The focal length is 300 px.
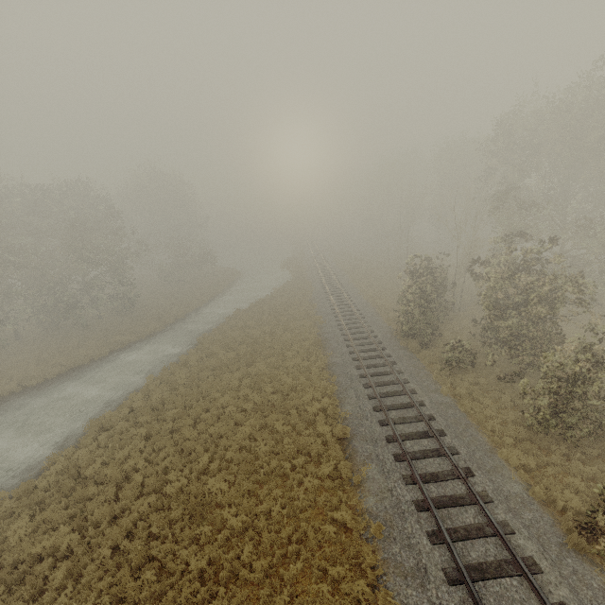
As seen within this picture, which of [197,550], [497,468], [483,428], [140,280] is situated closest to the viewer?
[197,550]

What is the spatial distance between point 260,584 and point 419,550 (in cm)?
474

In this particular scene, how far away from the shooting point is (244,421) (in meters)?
15.7

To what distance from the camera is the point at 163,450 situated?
13922 mm

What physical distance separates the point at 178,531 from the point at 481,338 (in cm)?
1897

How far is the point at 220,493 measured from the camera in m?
11.5

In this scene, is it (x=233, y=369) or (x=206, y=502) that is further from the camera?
(x=233, y=369)

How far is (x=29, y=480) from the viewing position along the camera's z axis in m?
13.1

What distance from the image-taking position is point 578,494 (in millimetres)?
9945

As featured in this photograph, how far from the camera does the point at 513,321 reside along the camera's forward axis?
47.8 feet

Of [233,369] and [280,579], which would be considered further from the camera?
[233,369]

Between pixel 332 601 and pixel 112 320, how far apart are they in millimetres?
33751

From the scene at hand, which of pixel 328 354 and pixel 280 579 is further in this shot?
pixel 328 354

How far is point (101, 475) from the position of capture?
12.9m

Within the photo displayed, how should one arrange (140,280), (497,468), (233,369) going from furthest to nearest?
(140,280) > (233,369) > (497,468)

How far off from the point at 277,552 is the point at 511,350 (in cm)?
1352

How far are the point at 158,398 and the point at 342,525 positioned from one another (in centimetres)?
1255

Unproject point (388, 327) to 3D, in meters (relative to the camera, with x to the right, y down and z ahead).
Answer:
(6.84, 2.00, 24.19)

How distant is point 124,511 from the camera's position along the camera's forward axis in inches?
456

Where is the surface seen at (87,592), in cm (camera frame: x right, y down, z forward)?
(-645, 870, 908)
